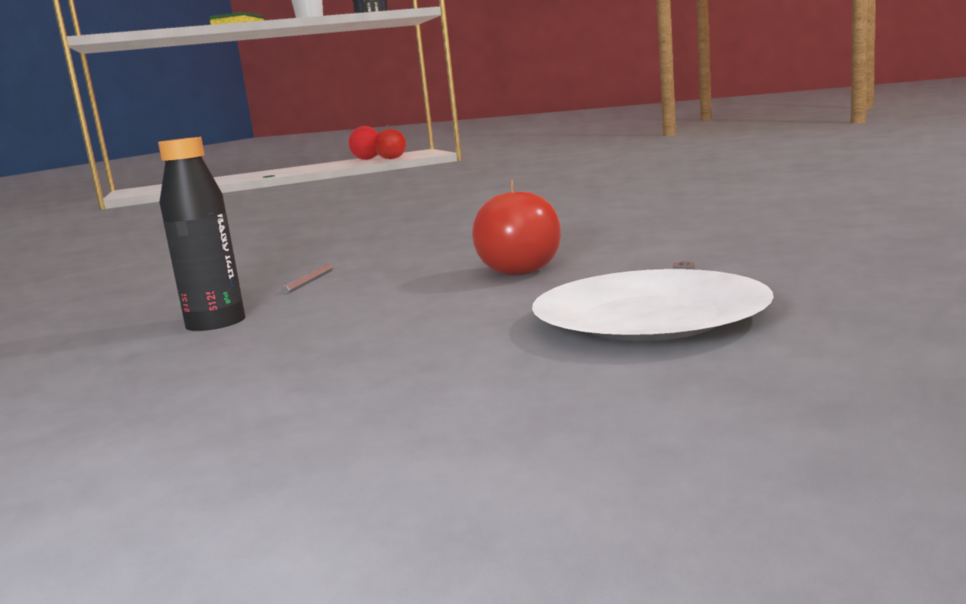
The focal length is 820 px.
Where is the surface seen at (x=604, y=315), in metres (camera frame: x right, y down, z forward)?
(0.078, 0.009, 0.530)

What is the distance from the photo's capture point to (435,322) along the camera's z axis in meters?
0.570

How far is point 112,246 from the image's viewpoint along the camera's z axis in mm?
1078

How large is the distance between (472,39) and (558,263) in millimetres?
3082

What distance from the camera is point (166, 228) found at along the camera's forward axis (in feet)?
1.975

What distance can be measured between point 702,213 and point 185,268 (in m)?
0.525

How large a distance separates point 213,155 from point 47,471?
9.032ft

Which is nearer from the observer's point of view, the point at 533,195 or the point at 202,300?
the point at 202,300

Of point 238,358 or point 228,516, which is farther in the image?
point 238,358

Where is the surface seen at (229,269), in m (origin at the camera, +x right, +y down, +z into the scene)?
(-0.190, -0.024, 0.617)

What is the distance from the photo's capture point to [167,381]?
1.661ft

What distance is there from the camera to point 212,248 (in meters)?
0.604

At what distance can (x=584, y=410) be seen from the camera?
396 millimetres

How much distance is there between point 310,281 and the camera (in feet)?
2.422

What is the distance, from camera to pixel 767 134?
1.600m

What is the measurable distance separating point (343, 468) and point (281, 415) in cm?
8.3

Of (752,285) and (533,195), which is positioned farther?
(533,195)
